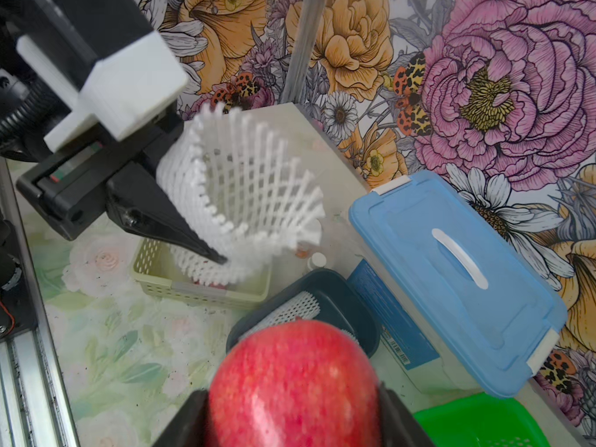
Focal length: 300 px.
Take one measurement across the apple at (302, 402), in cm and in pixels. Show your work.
Real size ≈ 4.8 cm
Edge pixels: (208, 402), (378, 402)
Apparent size = 378 - 208 = 170 px
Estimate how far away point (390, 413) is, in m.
0.080
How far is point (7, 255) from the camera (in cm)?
44.1
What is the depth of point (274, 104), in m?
0.941
